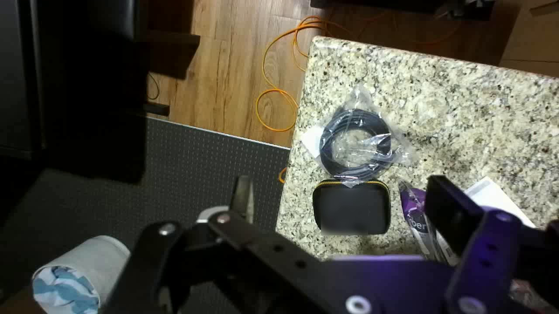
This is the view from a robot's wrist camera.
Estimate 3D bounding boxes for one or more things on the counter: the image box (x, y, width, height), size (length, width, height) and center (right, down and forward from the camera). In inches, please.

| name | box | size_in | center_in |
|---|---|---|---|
| clear plastic bag | [302, 85, 112, 102] | [6.5, 5.8, 1.4] | [5.6, -0.7, 22.9] |

